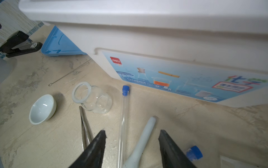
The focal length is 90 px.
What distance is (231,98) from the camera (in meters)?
0.139

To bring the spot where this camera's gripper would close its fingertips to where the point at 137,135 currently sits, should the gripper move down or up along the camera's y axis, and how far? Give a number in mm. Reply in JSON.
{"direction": "down", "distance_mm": 45}

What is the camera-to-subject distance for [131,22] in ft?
0.210

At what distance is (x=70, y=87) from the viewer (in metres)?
0.260

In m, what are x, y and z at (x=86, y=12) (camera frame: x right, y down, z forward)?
(-0.034, -0.049, 0.070)

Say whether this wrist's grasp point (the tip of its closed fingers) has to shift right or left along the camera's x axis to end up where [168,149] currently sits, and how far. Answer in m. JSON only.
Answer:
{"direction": "right", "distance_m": 0.029}

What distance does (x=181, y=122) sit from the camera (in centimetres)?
17.7

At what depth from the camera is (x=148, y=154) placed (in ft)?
0.550

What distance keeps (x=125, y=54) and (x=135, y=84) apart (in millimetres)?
113

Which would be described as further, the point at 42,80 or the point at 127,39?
the point at 42,80

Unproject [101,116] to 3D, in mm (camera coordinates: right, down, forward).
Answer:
(-69, 70, 211)

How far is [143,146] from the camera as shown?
0.169 m

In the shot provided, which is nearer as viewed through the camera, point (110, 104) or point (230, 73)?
point (230, 73)

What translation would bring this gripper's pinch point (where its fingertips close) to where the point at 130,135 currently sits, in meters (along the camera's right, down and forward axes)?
(-0.002, 0.046, 0.090)

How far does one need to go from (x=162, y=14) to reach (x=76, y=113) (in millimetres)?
251

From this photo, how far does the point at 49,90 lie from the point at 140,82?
0.265 m

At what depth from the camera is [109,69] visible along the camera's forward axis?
0.187 meters

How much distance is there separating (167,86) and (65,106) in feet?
0.813

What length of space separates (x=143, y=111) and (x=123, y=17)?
16.9 centimetres

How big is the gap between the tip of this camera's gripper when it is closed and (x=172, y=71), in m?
0.086

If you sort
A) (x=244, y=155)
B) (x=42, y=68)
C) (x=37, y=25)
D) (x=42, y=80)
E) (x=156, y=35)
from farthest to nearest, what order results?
1. (x=37, y=25)
2. (x=42, y=68)
3. (x=42, y=80)
4. (x=244, y=155)
5. (x=156, y=35)

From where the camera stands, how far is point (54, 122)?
227 mm

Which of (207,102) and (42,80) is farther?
(42,80)

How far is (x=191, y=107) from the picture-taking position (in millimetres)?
184

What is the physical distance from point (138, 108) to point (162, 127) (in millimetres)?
58

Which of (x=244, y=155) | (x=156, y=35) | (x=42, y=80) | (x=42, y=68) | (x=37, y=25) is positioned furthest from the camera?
(x=37, y=25)

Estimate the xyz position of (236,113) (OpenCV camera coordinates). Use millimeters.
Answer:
(184, 50, 167)
